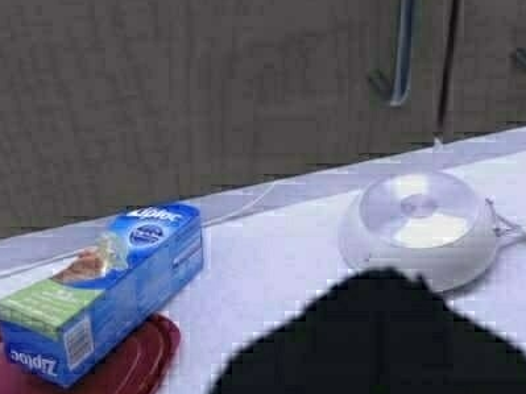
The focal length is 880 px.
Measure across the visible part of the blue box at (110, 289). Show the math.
True size ≈ 19.0 cm
Edge pixels: (11, 360), (201, 225)
Size in pixels = √((201 − 11)² + (360 − 225)²) = 233 px
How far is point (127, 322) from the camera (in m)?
0.713
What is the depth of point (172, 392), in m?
0.703
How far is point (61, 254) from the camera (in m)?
0.782
